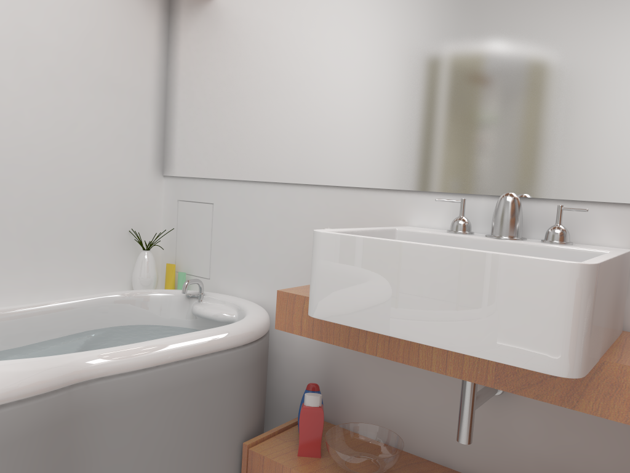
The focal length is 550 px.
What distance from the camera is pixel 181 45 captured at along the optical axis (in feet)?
8.03

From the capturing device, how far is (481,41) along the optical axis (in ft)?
5.36

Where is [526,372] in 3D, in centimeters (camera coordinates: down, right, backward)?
(31, 48, -124)

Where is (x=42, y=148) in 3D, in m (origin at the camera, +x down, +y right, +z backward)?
(-0.34, -1.04, -2.09)

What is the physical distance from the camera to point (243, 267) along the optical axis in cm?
227

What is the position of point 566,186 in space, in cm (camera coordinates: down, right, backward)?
(-14, 69, -150)

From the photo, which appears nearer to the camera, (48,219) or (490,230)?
(490,230)

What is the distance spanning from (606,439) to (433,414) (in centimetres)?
50

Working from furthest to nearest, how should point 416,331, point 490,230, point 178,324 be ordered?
1. point 178,324
2. point 490,230
3. point 416,331

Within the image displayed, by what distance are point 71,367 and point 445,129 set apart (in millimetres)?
1253

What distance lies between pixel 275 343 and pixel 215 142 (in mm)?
883

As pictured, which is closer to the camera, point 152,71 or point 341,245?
point 341,245

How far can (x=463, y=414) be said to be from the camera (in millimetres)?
1446

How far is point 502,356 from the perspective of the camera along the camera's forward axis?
109 cm

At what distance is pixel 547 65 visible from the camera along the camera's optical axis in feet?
5.01

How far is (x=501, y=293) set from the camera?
1.08 m

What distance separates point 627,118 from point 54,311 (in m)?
1.90

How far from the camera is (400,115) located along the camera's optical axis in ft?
5.91

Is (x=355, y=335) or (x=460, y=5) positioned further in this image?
(x=460, y=5)

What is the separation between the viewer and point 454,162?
1696 mm

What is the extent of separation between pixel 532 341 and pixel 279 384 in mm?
1309

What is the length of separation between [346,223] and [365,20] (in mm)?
702

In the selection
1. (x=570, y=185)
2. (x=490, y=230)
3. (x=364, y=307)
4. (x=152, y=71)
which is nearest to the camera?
(x=364, y=307)
